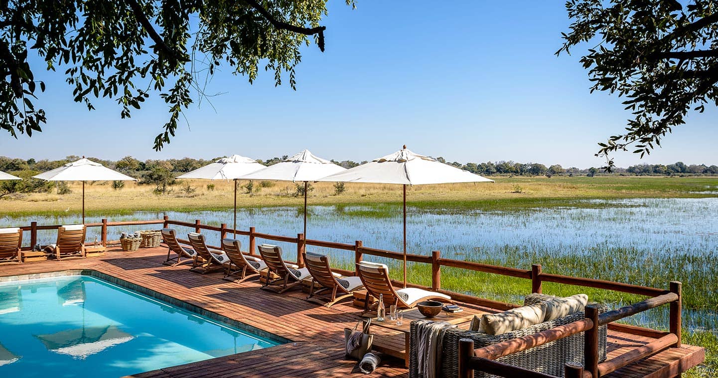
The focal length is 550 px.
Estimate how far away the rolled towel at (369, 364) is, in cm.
541.0
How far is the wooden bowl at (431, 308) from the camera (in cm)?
593.0
